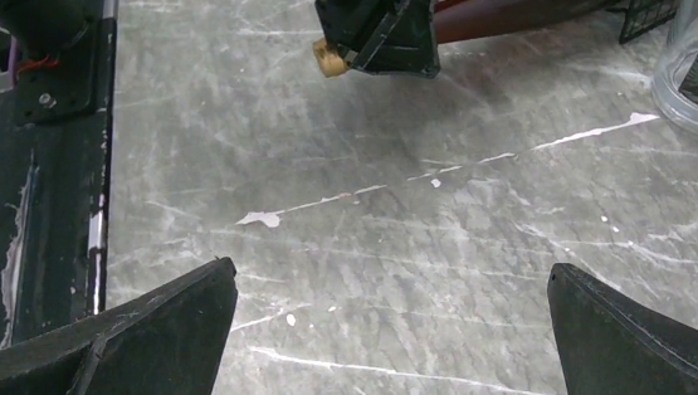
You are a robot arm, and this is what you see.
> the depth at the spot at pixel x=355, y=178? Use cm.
42.0
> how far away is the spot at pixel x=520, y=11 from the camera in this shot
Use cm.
40.4
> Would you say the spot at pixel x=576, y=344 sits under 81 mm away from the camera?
No
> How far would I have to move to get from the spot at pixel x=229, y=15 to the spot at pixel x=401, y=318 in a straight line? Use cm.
33.8
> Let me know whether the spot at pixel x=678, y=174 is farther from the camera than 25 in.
No
